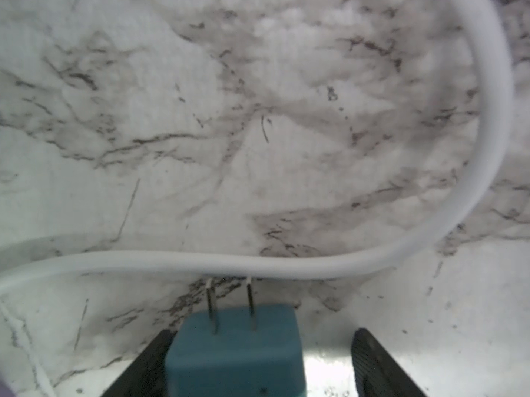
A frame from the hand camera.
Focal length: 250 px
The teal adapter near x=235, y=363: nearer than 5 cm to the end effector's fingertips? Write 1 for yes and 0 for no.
1
